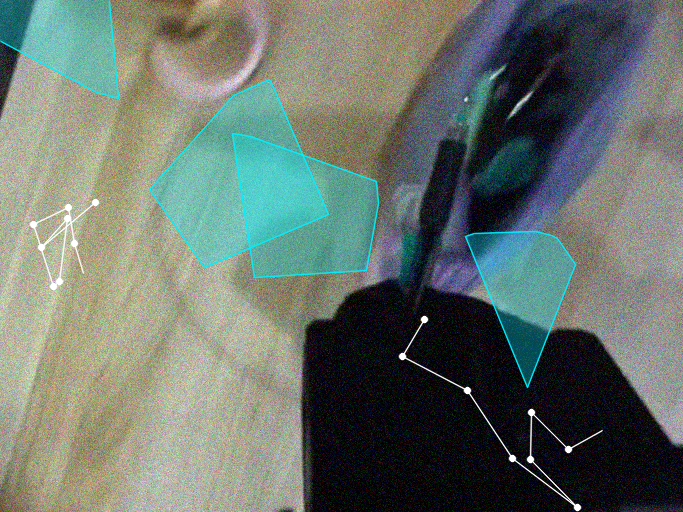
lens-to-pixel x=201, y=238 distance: 38.2cm
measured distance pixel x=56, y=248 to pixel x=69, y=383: 10.7cm
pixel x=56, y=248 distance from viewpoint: 38.2cm
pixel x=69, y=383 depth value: 38.9cm
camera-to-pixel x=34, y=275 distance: 38.3cm
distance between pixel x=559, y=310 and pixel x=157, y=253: 29.8cm
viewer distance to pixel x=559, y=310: 38.8cm
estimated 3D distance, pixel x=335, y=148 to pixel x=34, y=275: 25.2cm
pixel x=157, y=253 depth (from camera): 38.3cm
